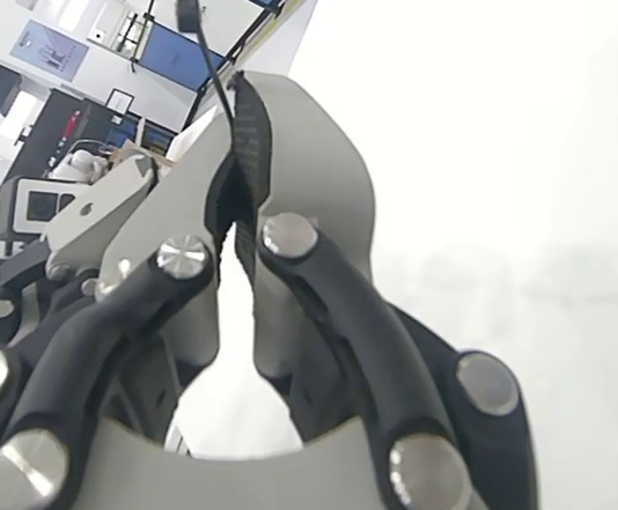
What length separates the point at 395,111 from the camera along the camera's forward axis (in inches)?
14.63

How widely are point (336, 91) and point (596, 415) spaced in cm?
36.3

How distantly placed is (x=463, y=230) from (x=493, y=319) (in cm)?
5.0

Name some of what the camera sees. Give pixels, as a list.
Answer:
- zip tie (208, 44)

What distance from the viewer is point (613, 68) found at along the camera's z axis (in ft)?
0.71

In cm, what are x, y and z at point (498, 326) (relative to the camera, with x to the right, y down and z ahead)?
(7.6, 2.4, 23.5)

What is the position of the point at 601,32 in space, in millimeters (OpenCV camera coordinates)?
(130, -101, 229)

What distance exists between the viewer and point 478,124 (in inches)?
11.23

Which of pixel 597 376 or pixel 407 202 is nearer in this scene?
pixel 597 376

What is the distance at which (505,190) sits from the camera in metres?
0.25

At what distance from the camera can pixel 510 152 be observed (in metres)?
0.26

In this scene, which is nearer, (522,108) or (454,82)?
(522,108)

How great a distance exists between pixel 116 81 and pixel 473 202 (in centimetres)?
532.1

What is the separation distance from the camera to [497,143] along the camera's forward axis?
26.9cm

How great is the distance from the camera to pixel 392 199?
339 mm

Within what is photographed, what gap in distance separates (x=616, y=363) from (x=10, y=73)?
18.700 ft

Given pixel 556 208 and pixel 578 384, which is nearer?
pixel 578 384

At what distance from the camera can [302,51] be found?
2.093ft
